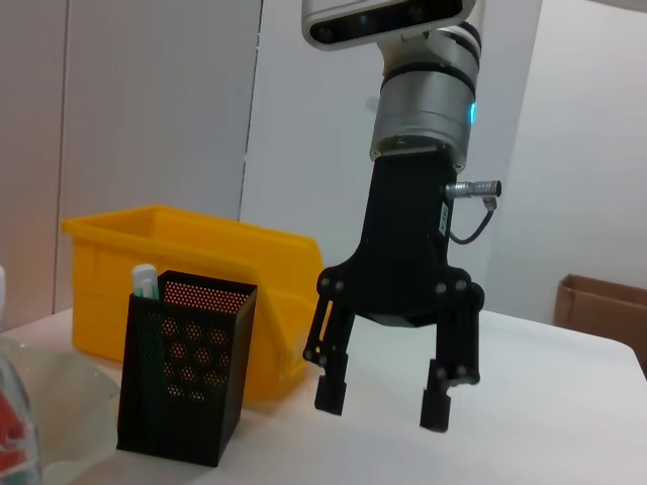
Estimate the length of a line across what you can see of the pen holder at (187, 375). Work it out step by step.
Actual size ≈ 13.1 cm
Opposite edges: (170, 459), (196, 275)
Size in pixels = √((196 - 170)² + (459 - 275)²) = 186 px
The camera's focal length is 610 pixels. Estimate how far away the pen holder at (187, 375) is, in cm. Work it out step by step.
Distance from the camera = focal length × actual size / size in pixels = 610 × 13.1 / 186 = 43.0 cm
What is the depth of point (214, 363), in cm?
40.1
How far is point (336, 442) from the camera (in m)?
0.47
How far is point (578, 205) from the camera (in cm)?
273.6
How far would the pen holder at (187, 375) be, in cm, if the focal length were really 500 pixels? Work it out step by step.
Distance from the camera = focal length × actual size / size in pixels = 500 × 13.1 / 186 = 35.2 cm
